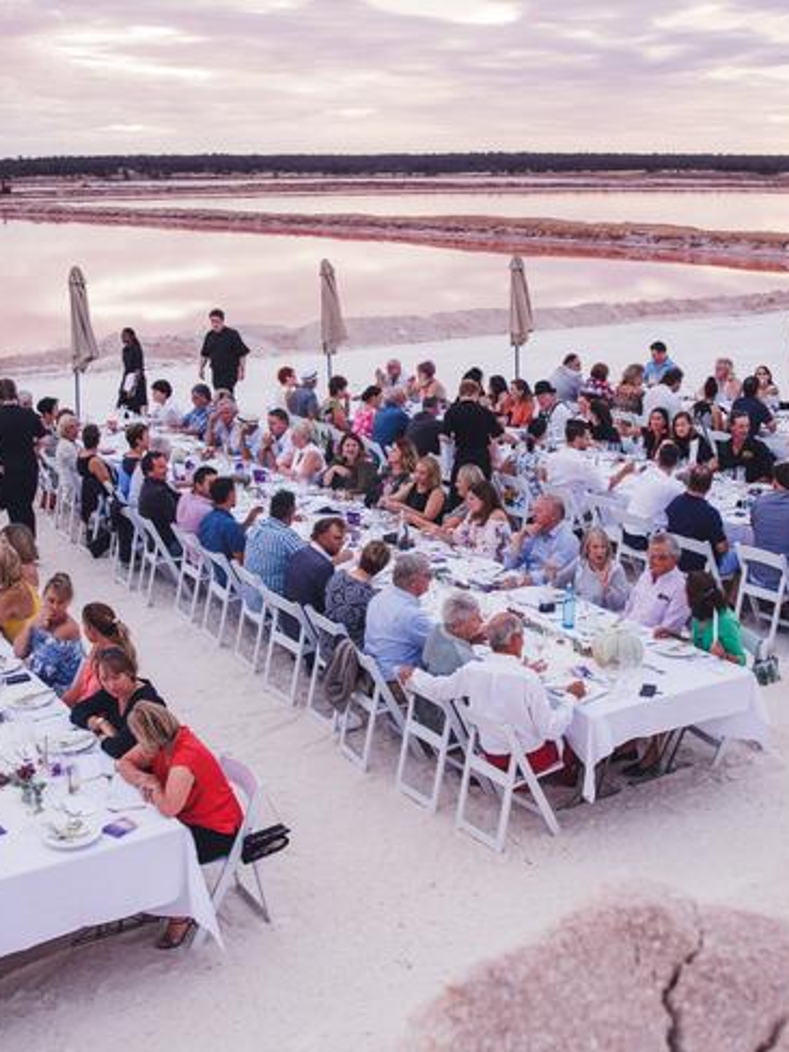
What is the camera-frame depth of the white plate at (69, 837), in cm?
519.1
